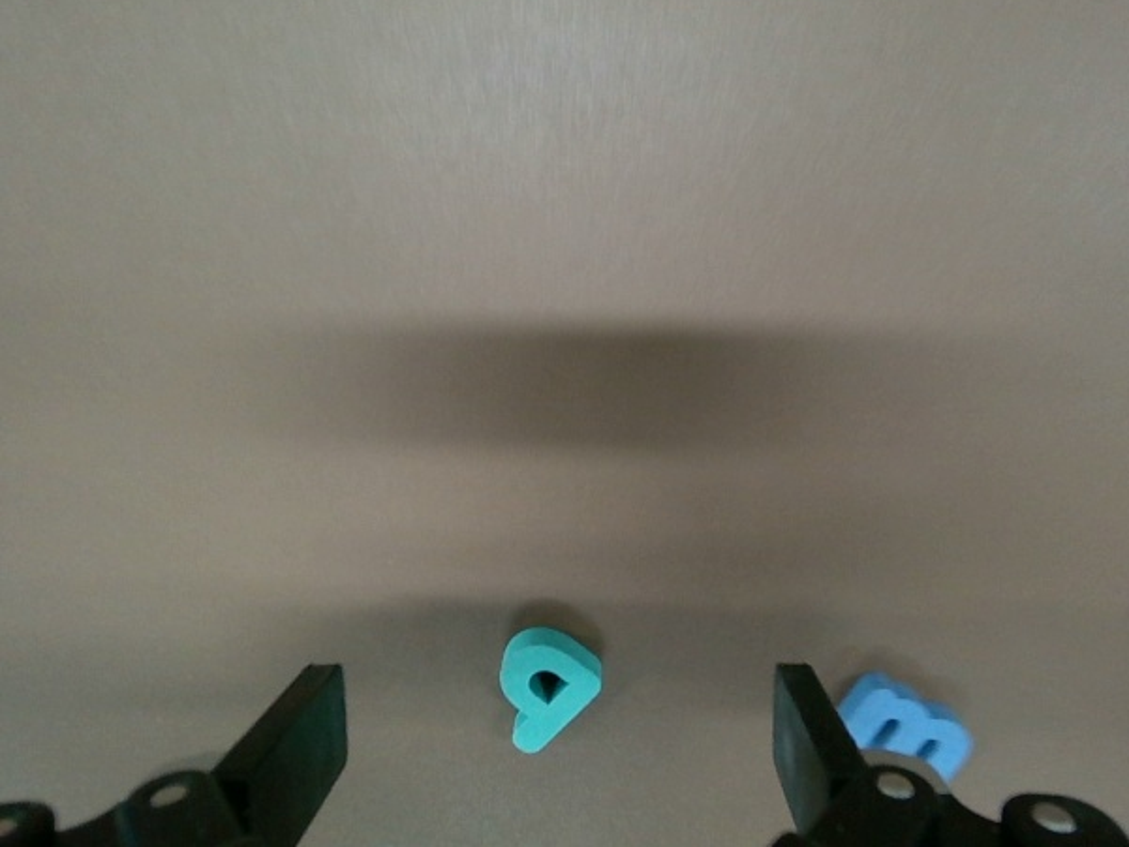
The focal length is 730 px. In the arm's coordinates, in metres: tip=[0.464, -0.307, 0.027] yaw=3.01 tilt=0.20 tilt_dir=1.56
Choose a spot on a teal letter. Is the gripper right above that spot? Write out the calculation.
Teal letter: pixel (547, 684)
Spot straight below the gripper: (565, 604)
Error right in the picture ≈ -0.005 m
Error up in the picture ≈ -0.023 m
Picture right, in the arm's axes = (cos(yaw), sin(yaw)) = (cos(3.01), sin(3.01)) = (-0.991, 0.131)
Picture up, in the arm's axes = (-sin(yaw), cos(yaw)) = (-0.131, -0.991)
Move = error right · picture right + error up · picture up = -0.005 · (-0.991, 0.131) + (-0.023) · (-0.131, -0.991) = (0.008, 0.022) m
Target = tip + move = (0.464, -0.307) + (0.008, 0.022) = (0.472, -0.285) m
Length of the move = √(0.008² + 0.022²) = 0.023 m
Lined up (within 0.02 m)? 0.023 ≥ 0.02, so no
